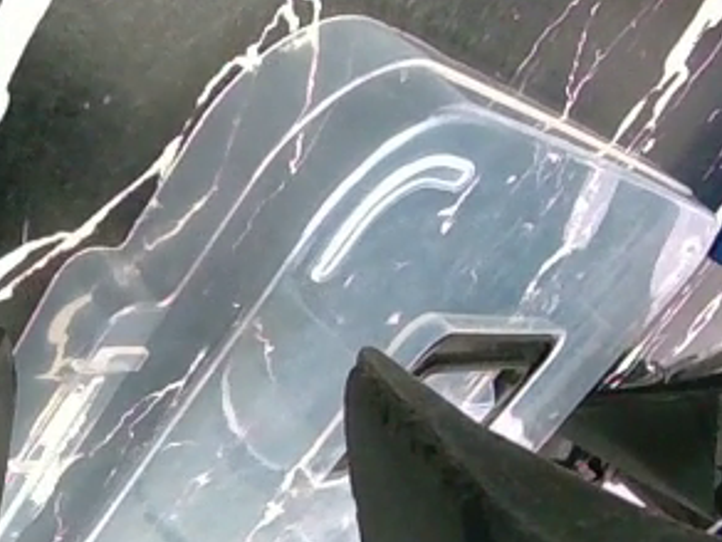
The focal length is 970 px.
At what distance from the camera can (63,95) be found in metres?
0.120

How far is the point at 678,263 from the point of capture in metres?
0.375

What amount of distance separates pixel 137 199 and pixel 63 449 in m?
0.057

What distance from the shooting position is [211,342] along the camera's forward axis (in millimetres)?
187

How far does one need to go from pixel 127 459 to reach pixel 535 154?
0.115 meters

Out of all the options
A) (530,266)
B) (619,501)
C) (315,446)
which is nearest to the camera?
(619,501)

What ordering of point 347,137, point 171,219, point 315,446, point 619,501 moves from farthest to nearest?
1. point 315,446
2. point 347,137
3. point 171,219
4. point 619,501

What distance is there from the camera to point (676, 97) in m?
0.280

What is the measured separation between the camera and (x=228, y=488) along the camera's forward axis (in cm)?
23.9

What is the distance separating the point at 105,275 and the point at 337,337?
0.275 ft

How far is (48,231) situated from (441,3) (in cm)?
7.8

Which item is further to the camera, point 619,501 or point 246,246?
point 246,246

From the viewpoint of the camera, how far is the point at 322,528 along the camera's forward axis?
31.5 centimetres

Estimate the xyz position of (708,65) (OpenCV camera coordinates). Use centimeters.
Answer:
(9.2, -5.6, 28.0)

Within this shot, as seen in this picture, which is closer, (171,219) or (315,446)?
(171,219)

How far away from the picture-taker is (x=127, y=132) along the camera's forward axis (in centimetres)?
13.3

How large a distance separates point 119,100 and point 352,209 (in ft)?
0.235

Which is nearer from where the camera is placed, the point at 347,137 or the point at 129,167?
the point at 129,167

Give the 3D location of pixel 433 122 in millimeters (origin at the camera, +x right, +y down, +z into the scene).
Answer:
(13, -29, 191)

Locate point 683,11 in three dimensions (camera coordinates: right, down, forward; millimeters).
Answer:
(75, -62, 242)

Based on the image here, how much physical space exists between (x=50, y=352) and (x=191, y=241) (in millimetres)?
30

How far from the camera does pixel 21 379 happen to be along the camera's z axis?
0.153m

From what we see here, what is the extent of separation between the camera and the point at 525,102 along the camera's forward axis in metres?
0.216
